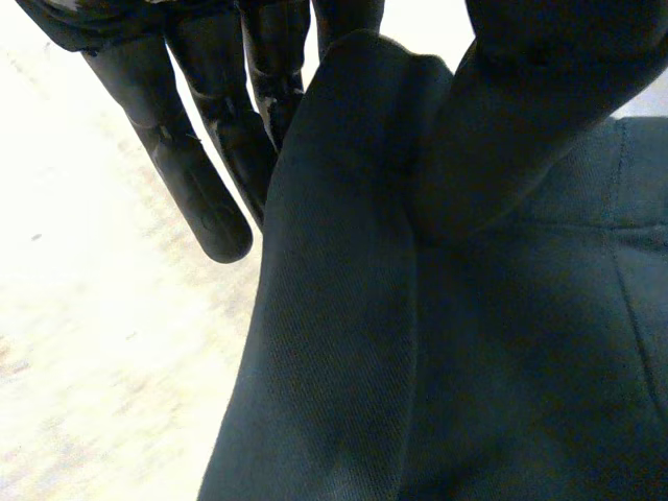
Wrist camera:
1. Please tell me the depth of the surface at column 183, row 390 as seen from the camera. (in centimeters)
52.3 centimeters
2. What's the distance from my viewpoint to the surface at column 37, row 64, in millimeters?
535 millimeters
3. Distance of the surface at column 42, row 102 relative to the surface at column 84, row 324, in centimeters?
29.4 centimeters
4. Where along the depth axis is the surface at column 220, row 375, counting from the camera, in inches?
21.2 inches
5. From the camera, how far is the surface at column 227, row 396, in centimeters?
53.7 centimeters
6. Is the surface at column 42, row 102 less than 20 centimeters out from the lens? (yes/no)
No
